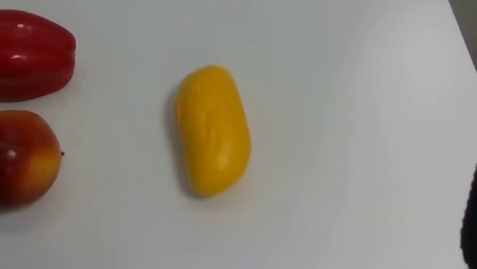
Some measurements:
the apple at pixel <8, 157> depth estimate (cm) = 43
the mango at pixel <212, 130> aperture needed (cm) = 6
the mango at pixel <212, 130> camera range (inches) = 19
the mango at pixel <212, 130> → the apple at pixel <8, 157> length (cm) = 16
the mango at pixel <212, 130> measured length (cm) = 11
